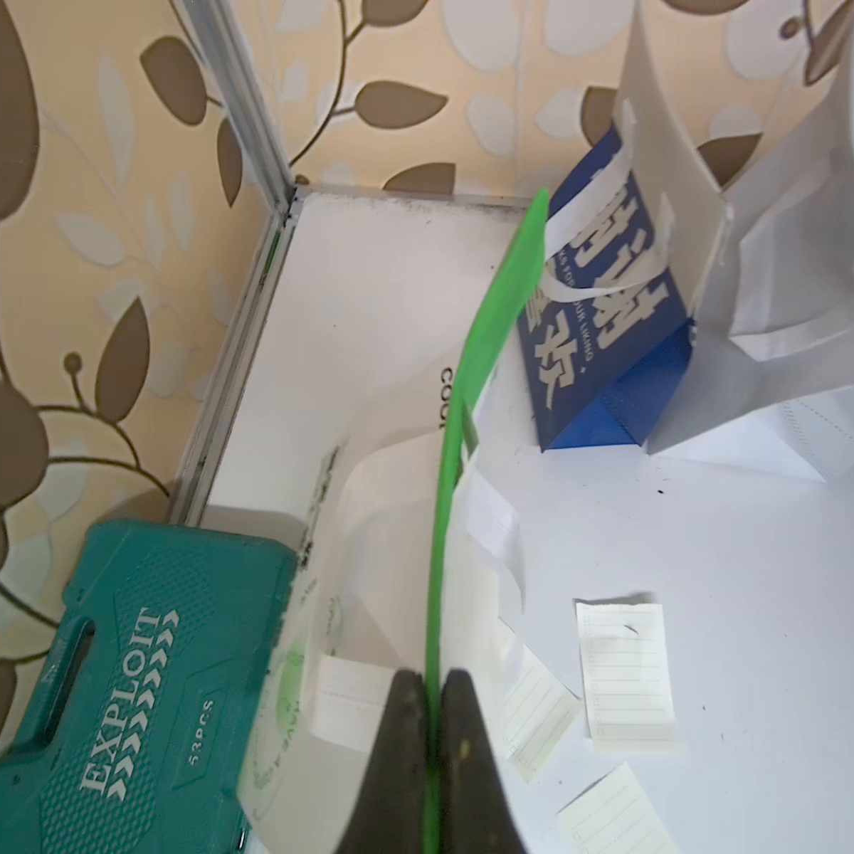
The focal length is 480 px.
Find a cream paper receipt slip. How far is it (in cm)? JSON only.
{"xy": [631, 716], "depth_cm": 38.2}
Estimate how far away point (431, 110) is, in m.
0.545
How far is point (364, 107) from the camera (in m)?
0.555
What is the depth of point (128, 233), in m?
0.427
